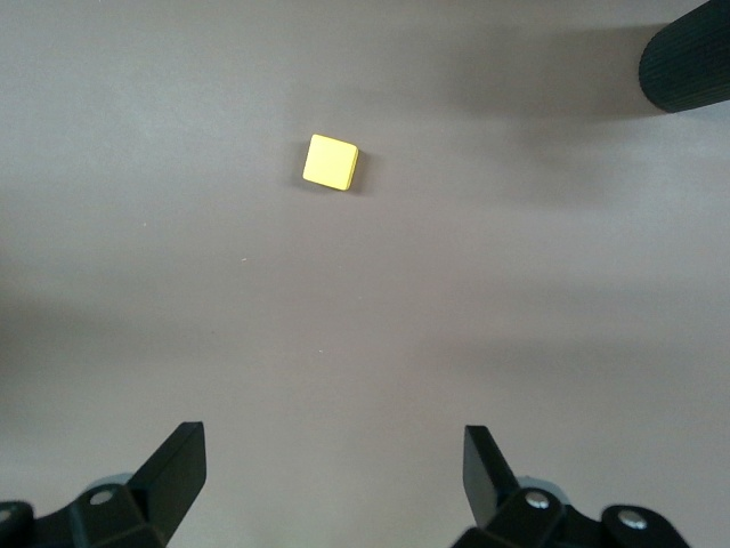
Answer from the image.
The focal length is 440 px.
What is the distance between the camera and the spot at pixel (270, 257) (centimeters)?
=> 55.1
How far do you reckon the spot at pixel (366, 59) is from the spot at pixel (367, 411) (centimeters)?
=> 43.6
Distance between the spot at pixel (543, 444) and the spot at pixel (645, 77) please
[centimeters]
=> 46.2
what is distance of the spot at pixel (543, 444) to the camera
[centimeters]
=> 58.7
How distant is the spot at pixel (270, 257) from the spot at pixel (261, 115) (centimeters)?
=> 16.9
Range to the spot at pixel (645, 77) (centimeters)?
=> 48.0
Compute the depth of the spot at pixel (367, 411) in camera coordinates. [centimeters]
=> 58.7
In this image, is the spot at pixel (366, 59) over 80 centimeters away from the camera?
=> no
